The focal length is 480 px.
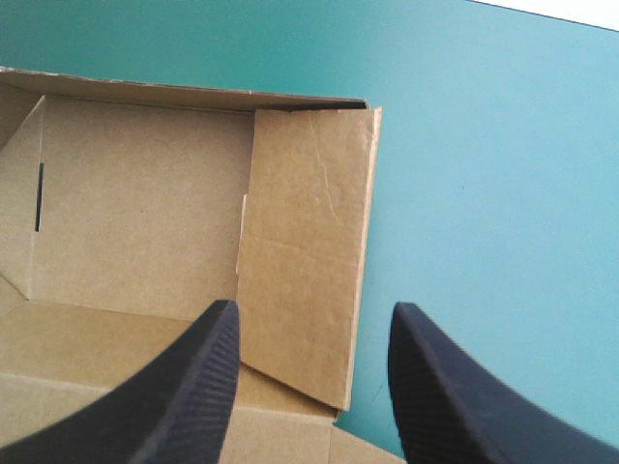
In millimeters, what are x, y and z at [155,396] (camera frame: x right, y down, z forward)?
(-24, 30, 76)

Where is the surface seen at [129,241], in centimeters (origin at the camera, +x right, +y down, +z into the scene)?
(-15.1, 2.7, 40.4)

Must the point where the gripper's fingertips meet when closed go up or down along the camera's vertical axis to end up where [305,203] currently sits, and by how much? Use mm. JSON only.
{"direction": "up", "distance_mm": 36}

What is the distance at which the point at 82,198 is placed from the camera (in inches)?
16.11

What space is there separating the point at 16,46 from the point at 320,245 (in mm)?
441

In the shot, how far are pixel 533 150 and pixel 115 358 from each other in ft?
1.24

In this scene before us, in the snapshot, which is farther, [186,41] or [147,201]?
[186,41]

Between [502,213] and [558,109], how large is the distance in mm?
118

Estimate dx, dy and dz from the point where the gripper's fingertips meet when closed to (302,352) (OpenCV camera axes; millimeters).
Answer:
(-5, 57, 178)

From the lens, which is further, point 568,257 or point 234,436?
point 568,257

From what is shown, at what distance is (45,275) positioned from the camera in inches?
16.00

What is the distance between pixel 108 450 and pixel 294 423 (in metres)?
0.25

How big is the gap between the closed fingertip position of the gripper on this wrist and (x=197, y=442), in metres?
0.04

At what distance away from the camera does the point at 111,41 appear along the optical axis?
20.14 inches

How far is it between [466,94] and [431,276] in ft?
0.60

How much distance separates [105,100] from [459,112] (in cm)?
31.5

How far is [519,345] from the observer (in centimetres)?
37.1

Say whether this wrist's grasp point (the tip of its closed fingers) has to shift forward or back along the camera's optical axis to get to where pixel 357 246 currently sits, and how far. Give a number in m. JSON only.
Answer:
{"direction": "forward", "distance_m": 0.152}

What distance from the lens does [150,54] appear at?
0.50m

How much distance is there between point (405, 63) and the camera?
1.558 feet

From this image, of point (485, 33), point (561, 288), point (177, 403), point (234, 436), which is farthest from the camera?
point (485, 33)

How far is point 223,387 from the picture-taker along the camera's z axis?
0.10 meters

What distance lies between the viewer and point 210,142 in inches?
16.20

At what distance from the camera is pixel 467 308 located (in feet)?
1.26

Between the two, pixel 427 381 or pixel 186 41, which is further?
pixel 186 41

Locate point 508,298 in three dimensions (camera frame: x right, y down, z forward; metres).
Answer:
(0.160, 0.071, 0.385)

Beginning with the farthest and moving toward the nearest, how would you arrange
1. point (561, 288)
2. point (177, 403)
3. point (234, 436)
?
point (561, 288)
point (234, 436)
point (177, 403)
